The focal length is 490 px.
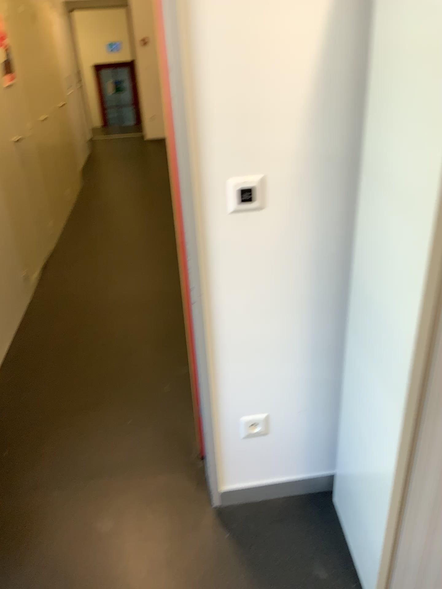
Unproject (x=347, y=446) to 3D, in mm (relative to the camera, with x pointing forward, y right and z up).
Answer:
(1512, 394, -489)

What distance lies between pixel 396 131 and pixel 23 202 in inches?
116

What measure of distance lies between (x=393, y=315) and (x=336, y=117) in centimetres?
52

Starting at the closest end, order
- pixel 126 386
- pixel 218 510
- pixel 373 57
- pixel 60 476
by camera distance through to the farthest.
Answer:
pixel 373 57, pixel 218 510, pixel 60 476, pixel 126 386

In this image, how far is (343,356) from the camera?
59.4 inches

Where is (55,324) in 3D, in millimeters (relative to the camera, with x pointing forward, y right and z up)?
(3016, -1015, -224)

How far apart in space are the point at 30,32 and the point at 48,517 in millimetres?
3759

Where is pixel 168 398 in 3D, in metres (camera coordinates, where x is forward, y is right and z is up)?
(2.33, -0.25, -0.52)

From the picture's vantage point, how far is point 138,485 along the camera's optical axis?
1.88 metres

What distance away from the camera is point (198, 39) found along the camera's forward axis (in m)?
1.10

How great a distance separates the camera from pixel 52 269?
3730 millimetres

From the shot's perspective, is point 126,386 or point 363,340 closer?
point 363,340

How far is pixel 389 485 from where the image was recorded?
1.21 meters

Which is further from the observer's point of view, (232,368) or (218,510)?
(218,510)

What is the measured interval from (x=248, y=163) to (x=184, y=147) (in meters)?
0.17

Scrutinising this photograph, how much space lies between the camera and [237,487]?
1768 mm

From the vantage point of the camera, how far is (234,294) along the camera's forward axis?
1418 mm

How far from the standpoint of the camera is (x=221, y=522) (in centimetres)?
171

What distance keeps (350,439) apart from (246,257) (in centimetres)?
64

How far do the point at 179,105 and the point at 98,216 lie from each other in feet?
12.7

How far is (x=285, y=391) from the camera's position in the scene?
1604 millimetres

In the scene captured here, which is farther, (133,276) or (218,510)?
(133,276)

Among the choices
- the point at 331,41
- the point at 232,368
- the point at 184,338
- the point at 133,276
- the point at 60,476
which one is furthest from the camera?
the point at 133,276
